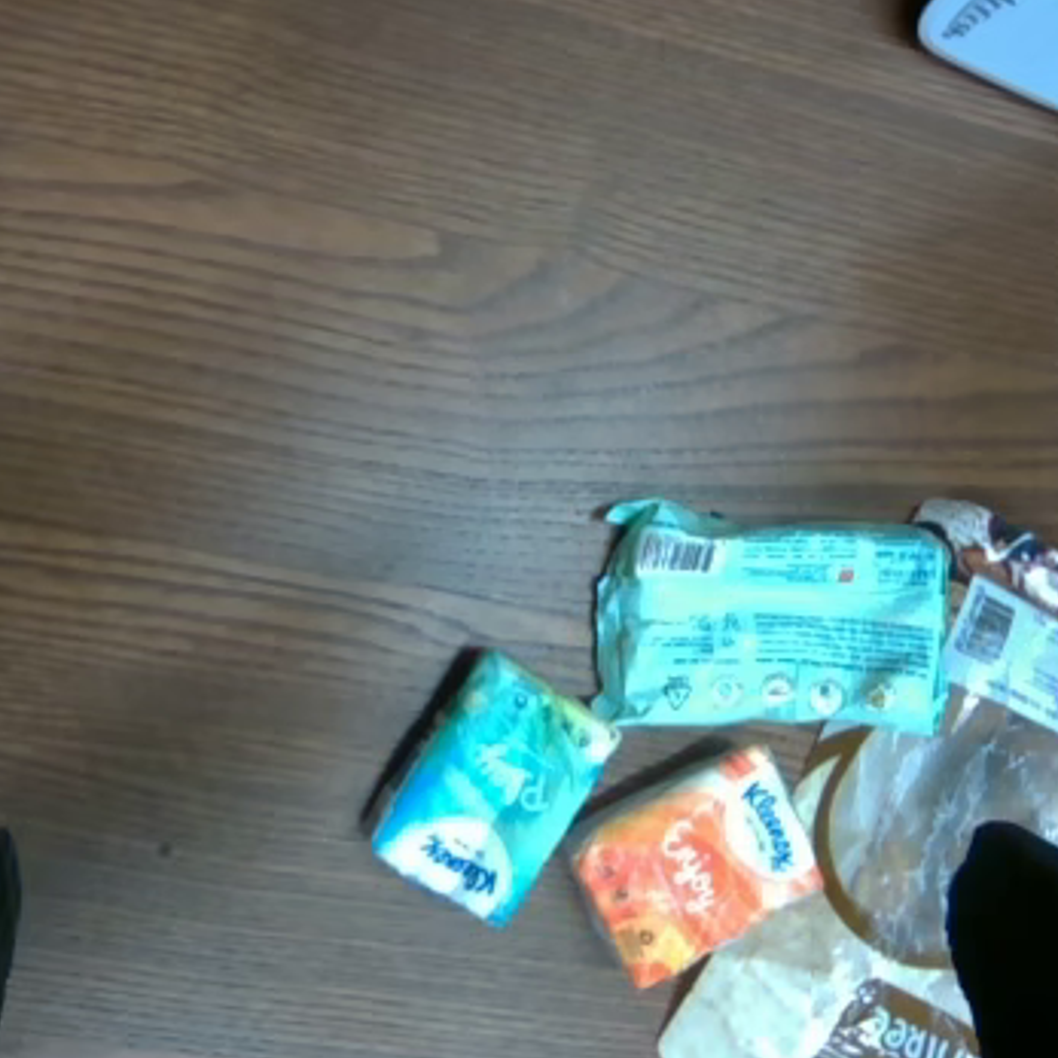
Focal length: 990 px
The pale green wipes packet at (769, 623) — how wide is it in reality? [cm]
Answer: 6 cm
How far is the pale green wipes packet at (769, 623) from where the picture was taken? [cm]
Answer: 33 cm
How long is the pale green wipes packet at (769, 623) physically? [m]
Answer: 0.12 m
